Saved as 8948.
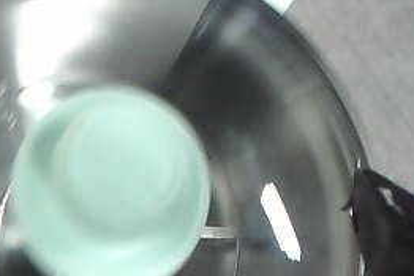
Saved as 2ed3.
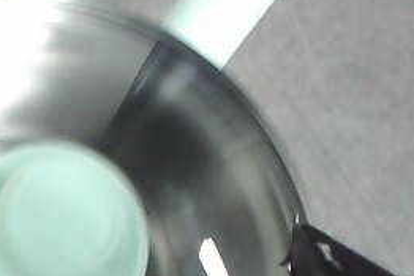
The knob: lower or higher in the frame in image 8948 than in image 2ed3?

higher

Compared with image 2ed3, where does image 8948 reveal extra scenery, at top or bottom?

bottom

